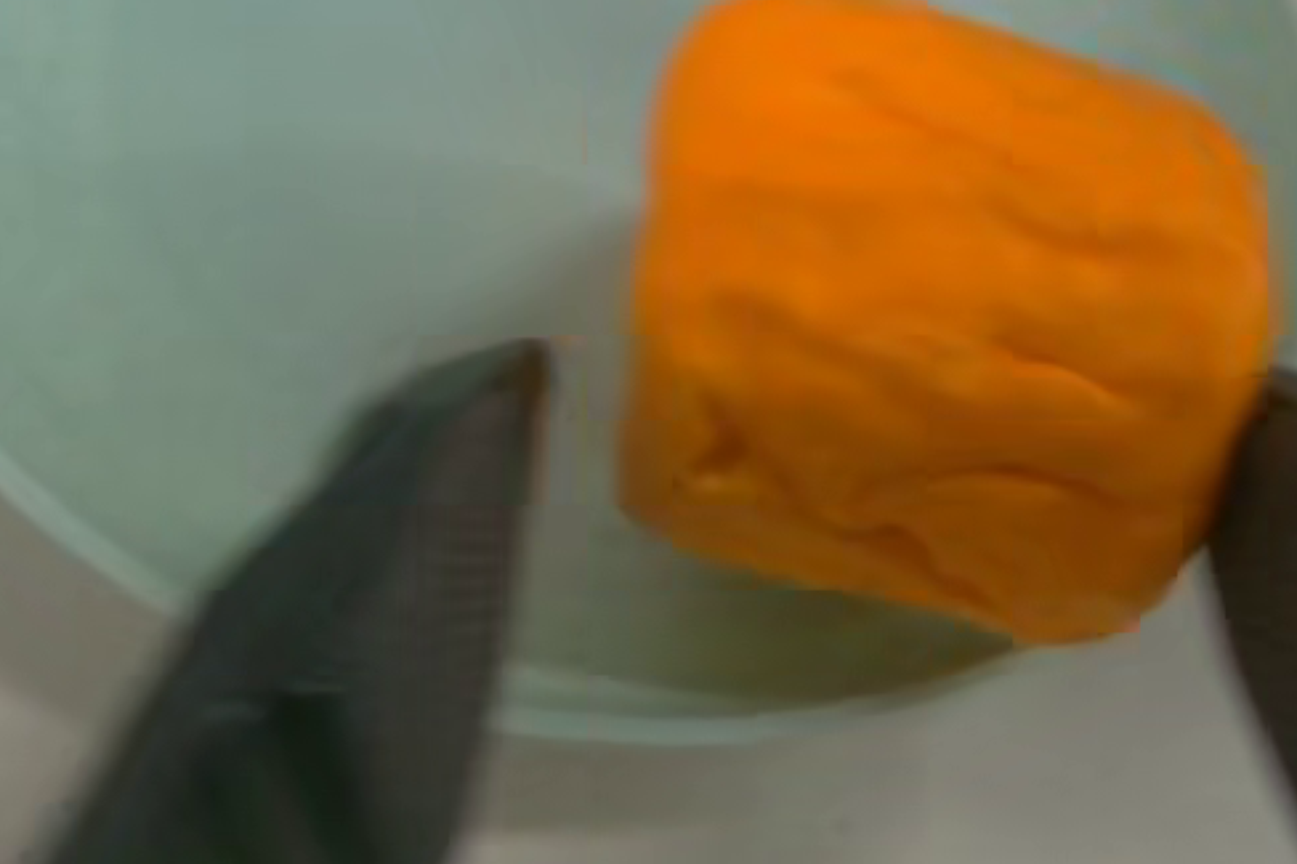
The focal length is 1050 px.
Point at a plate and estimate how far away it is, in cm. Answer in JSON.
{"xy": [229, 54], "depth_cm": 14.4}
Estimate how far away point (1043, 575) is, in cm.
9.0
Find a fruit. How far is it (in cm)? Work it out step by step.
Position in the image: (950, 307)
Edges: (639, 235), (1256, 397)
Apparent span = sqrt((1256 - 639)^2 + (397 - 235)^2) = 638 px
Physical span: about 5.3 cm
Depth = focal length * physical span / apparent span = 1050 * 5.3 / 638 = 8.7 cm
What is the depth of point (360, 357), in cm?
12.8
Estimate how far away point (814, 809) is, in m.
0.116
